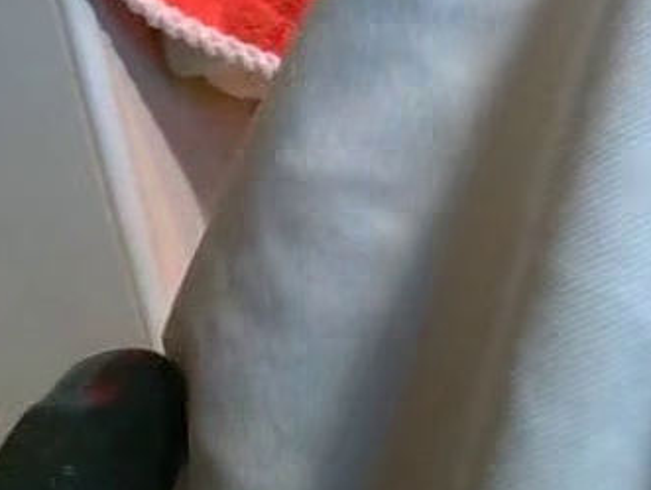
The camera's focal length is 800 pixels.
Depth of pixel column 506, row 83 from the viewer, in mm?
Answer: 80mm
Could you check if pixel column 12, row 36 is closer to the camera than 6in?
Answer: no
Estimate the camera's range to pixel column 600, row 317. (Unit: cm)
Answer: 6.5cm
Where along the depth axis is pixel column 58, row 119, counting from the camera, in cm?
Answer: 36.5cm
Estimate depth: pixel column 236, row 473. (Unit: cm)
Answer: 8.4cm
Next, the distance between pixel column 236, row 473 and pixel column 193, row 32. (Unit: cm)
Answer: 33.5cm
